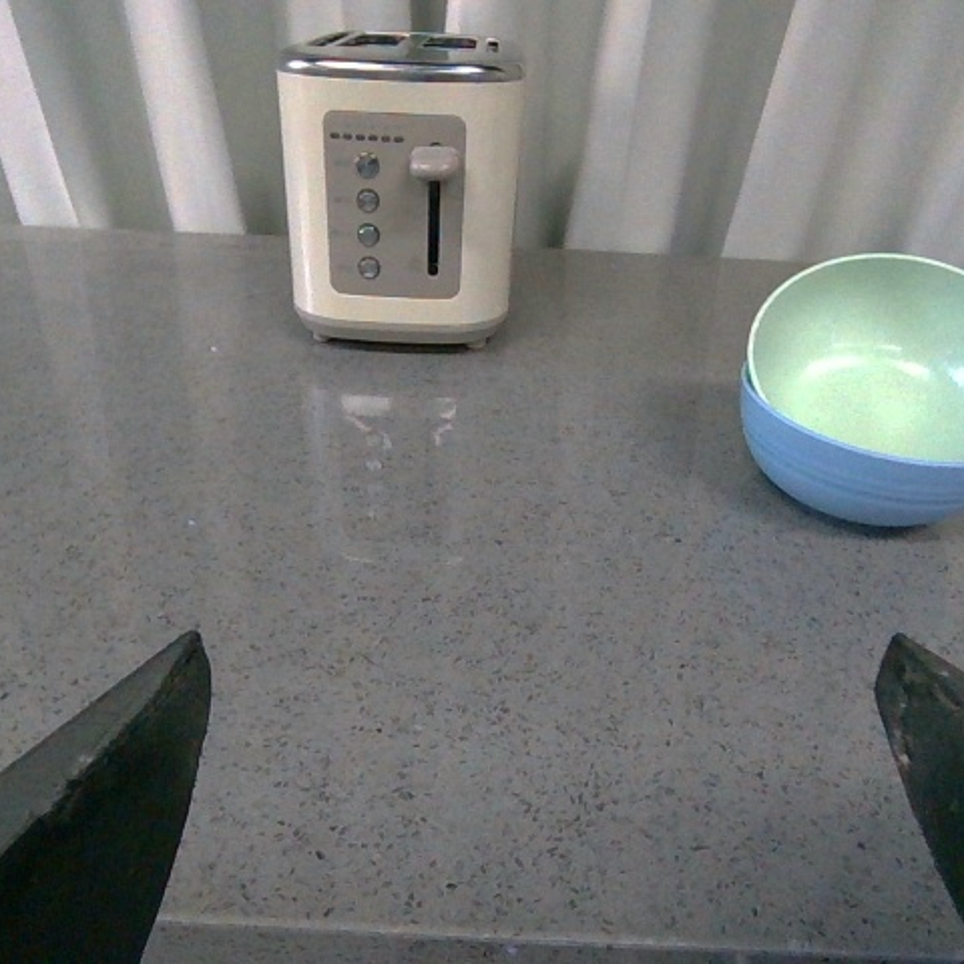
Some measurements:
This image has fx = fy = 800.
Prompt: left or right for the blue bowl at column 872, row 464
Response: Right for the blue bowl at column 872, row 464.

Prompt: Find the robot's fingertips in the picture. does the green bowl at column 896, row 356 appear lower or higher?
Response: In the picture, the green bowl at column 896, row 356 appears higher than the robot's fingertips.

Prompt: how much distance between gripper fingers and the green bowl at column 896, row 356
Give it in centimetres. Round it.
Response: 40 cm in a straight line.

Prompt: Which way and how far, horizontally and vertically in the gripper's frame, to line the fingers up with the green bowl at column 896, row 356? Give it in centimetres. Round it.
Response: You'd move 22 cm to the right and 8 cm down.

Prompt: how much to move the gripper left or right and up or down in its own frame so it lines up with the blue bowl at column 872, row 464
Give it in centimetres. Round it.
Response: The sideways and vertical offset from the gripper's axis to the blue bowl at column 872, row 464 is 17 cm to the right and 9 cm down.

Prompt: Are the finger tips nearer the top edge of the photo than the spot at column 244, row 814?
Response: Yes.

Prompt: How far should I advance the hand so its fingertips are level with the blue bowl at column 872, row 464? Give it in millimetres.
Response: 222 mm along the approach axis.

